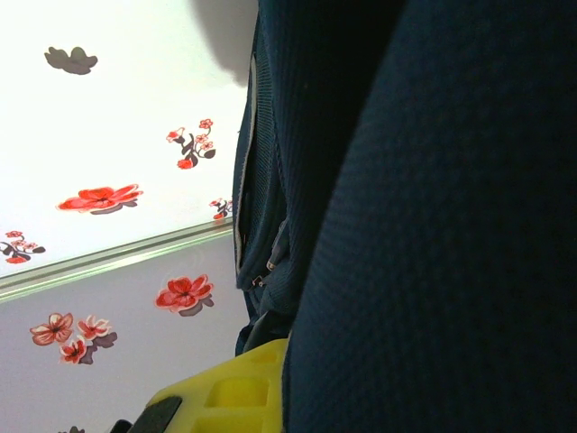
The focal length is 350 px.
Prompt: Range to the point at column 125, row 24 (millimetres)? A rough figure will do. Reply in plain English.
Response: The range from the camera to the point at column 125, row 24 is 322 millimeters.

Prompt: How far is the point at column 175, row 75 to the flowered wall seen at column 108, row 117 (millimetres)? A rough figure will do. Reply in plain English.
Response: Straight-line distance, the point at column 175, row 75 to the flowered wall seen at column 108, row 117: 96 millimeters.

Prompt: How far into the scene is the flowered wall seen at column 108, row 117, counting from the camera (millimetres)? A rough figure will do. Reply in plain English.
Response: The flowered wall seen at column 108, row 117 is at a depth of 411 millimeters.

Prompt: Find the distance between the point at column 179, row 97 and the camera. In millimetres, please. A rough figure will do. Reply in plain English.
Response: In this image, the depth of the point at column 179, row 97 is roughly 428 millimeters.

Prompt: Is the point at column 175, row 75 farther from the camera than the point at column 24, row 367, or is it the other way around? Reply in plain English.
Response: Comparing how far the point at column 175, row 75 and the point at column 24, row 367 are from the camera, the farther is the point at column 24, row 367.

